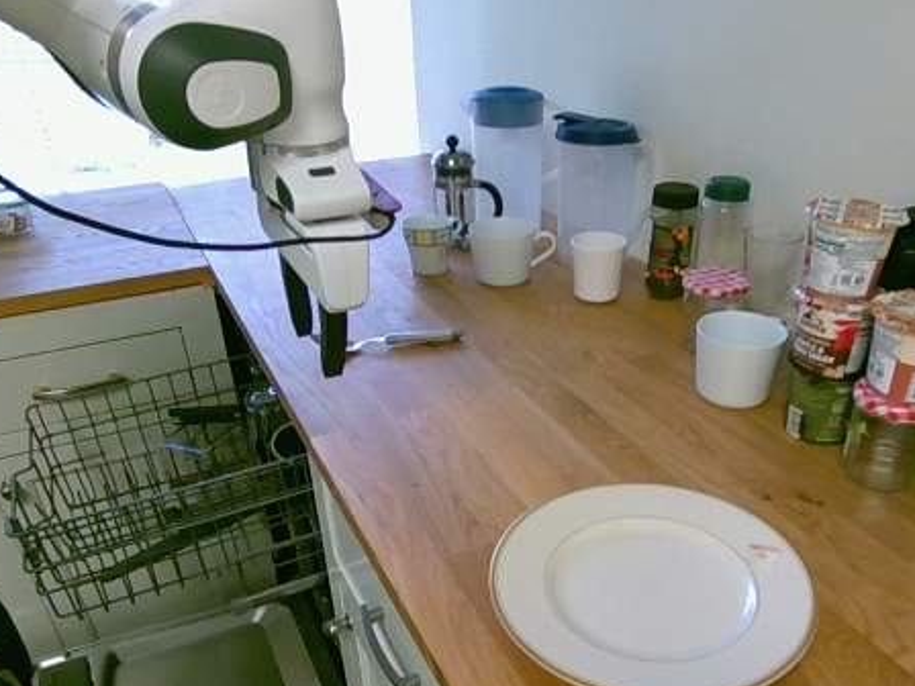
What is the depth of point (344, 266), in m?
0.649
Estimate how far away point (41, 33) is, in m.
0.571
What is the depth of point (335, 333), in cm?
72.9
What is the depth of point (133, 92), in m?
0.544
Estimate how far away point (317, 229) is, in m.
0.633
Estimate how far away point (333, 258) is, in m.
0.642
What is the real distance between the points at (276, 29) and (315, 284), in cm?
19.4
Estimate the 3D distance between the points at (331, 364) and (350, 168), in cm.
18.6
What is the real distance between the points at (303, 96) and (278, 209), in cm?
10.3
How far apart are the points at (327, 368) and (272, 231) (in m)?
0.141
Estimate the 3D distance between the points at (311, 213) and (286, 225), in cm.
10.1
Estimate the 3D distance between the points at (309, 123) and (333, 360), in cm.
21.4
